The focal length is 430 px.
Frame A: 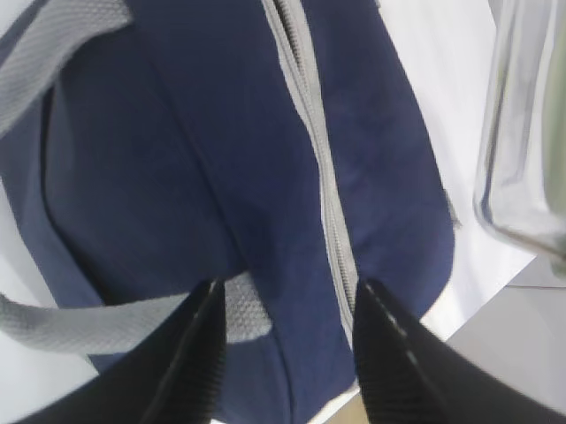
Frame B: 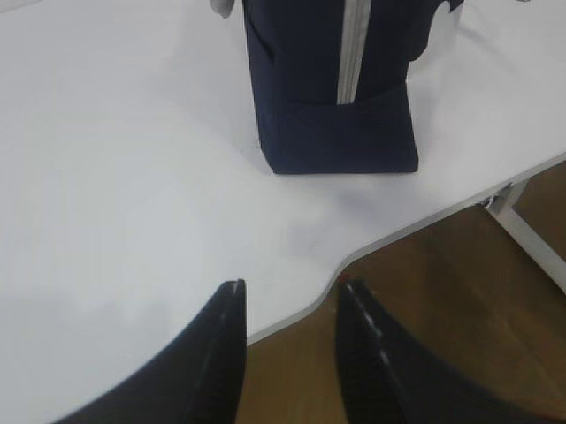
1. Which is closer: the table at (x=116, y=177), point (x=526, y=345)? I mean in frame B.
The table at (x=116, y=177).
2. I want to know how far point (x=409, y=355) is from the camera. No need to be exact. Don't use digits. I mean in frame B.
Eight centimetres.
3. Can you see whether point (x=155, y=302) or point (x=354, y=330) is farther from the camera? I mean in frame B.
Point (x=155, y=302).
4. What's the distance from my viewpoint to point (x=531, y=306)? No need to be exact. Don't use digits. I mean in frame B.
One hundred six centimetres.
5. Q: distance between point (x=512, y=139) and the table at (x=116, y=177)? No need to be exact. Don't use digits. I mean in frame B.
Thirty-eight centimetres.
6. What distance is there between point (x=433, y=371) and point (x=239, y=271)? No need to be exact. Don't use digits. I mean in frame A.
Eight centimetres.
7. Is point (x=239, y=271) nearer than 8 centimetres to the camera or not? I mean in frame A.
No.
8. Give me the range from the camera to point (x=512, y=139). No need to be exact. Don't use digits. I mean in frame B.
Forty centimetres.
